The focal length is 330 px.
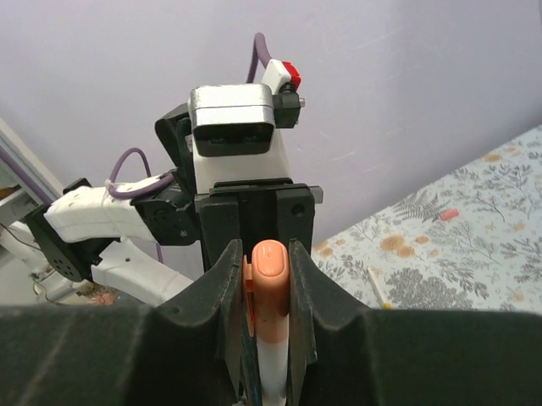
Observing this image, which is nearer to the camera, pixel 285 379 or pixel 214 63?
pixel 285 379

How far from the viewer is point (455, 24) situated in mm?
651

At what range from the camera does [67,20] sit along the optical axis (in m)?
0.570

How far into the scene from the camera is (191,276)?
80.6cm

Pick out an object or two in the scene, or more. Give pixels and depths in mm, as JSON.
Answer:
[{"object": "orange cap", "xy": [270, 258], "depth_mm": 118}]

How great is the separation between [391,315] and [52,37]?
0.740 metres

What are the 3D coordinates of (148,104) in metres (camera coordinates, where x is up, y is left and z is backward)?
(0.198, 0.238, -0.642)

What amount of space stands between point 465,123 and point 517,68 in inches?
5.69

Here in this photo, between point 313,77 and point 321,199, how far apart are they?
51.4 centimetres

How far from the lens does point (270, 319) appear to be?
0.409 feet

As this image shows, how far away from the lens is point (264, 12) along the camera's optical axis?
0.604m

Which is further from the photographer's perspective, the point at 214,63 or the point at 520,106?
the point at 520,106

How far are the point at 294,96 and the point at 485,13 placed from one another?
0.702 meters

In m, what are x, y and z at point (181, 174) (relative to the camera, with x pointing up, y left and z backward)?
(0.028, 0.079, -0.293)

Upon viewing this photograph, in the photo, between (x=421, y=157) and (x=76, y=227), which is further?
(x=421, y=157)

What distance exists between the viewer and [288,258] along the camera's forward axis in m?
0.121

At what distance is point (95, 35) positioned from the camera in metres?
0.585

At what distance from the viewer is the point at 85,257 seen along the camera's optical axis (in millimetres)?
457
